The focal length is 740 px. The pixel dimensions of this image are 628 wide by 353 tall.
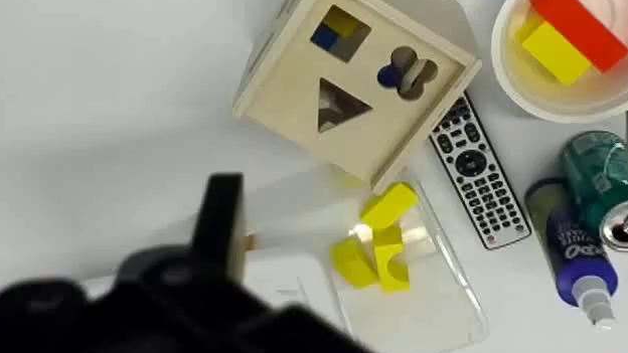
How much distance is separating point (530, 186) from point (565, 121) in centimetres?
11.6

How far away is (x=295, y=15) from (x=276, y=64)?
0.047 metres

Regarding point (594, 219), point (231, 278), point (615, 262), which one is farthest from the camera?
point (615, 262)

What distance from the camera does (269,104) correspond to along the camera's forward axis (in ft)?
1.899

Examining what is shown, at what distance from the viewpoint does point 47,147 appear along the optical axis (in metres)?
0.756

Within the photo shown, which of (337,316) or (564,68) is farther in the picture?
(337,316)

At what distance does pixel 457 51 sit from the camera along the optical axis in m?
0.536

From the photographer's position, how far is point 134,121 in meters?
0.736

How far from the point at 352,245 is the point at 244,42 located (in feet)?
0.793

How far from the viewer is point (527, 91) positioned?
647 millimetres

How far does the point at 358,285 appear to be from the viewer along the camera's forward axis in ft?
2.613

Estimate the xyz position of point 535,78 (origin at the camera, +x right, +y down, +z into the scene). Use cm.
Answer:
(19.7, -8.8, 65.6)

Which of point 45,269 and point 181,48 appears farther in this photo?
point 45,269

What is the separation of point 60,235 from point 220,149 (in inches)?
8.45

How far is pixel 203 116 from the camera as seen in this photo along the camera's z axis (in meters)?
0.730

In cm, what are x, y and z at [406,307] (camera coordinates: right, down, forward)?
(10.1, 14.3, 83.1)

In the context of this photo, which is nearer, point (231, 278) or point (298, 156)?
point (231, 278)

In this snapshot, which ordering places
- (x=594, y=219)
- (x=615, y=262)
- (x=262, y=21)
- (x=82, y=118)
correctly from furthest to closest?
(x=615, y=262) → (x=82, y=118) → (x=262, y=21) → (x=594, y=219)

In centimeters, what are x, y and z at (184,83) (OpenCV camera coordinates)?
(-12.6, -9.1, 71.3)

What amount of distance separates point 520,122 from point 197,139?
31.8cm

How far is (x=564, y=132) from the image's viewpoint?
0.717 m

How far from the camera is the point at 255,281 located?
808 millimetres

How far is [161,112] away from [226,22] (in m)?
0.118
